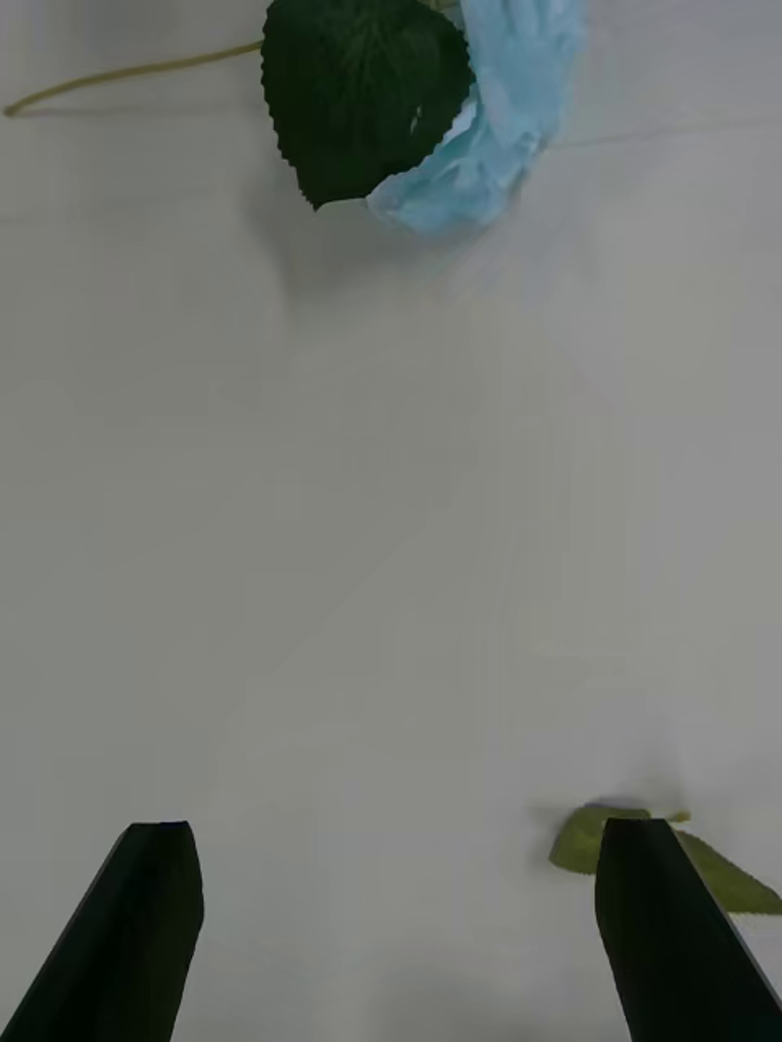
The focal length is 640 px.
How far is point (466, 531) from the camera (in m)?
0.32
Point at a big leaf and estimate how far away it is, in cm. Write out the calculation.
Position in the image: (346, 100)
Opposite edges: (267, 104), (461, 104)
Span in the image = 461 - 267 = 194 px
Real span ≈ 7.8 cm
Depth = focal length · real span / span in the image = 640 · 7.8 / 194 = 25.7 cm
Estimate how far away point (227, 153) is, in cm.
33.8
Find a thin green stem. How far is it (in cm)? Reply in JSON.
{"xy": [245, 49], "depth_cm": 33.8}
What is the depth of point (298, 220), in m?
0.33
